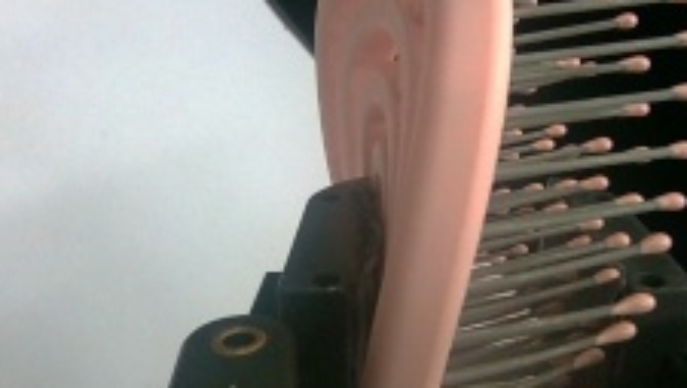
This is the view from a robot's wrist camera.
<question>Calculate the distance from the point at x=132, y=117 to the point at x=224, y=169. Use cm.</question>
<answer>~5.2 cm</answer>
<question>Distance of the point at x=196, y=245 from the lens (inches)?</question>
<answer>~12.5 in</answer>
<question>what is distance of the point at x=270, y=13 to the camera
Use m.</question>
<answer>~0.476 m</answer>
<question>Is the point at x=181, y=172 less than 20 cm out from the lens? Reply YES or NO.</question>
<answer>NO</answer>
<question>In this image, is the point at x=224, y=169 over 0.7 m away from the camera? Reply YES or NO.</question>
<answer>NO</answer>
